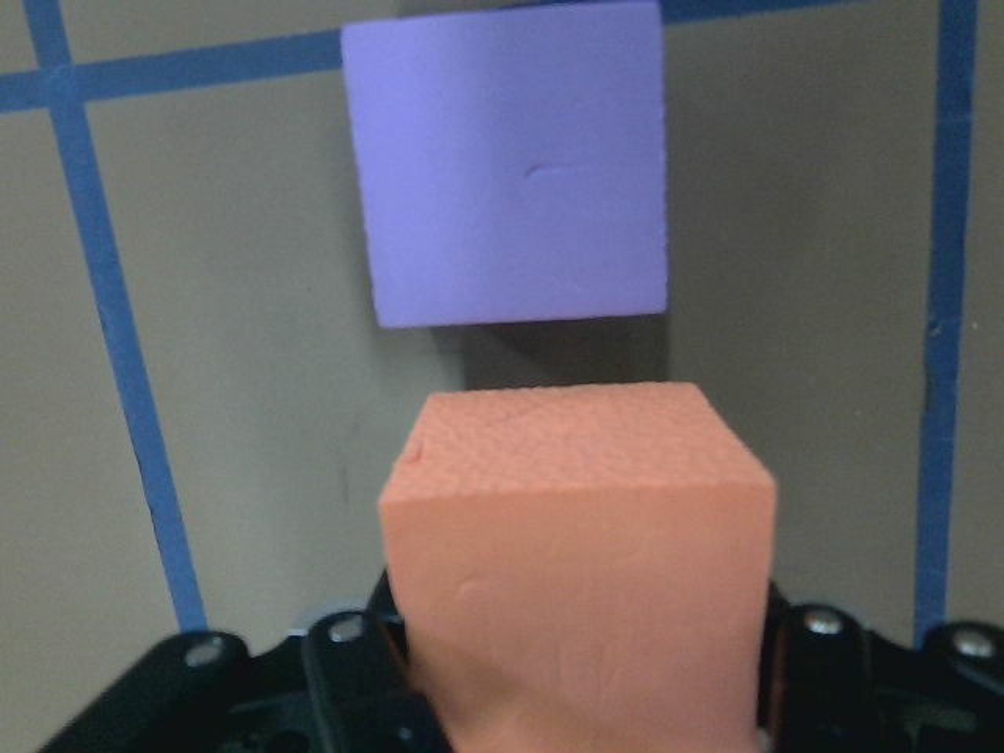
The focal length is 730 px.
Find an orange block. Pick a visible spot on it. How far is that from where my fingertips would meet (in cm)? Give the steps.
Where the fingertips would meet: at (567, 552), depth ≈ 15.9 cm
Orange block: at (581, 532), depth ≈ 11.1 cm
Ahead = object depth - fingertip depth = 11.1 - 15.9 = -4.8 cm
Right of the fingertips ≈ -0.1 cm
Down from the fingertips ≈ -1.5 cm
Straight-line distance = sqrt(ahead^2 + right^2 + down^2) = sqrt((-4.8)^2 + (-0.1)^2 + (-1.5)^2) = 5.0 cm
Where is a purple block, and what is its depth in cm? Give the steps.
Location: (507, 126)
Opposite edges: (359, 174), (663, 155)
Apparent size = sqrt((663 - 359)^2 + (174 - 155)^2) = 305 px
Actual size ≈ 5.9 cm
Depth = focal length * actual size / apparent size = 730 * 5.9 / 305 = 14.1 cm
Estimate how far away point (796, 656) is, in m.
0.10
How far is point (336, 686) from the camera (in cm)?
9.5
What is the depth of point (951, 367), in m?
0.21
